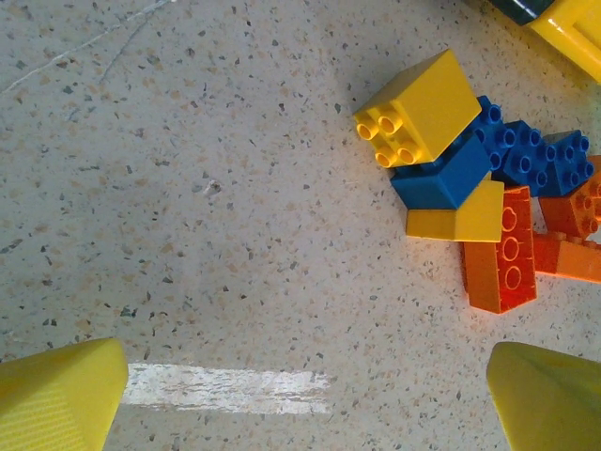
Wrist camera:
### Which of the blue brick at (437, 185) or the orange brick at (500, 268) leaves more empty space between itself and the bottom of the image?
The blue brick.

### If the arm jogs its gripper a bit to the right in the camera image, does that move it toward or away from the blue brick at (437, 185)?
Toward.

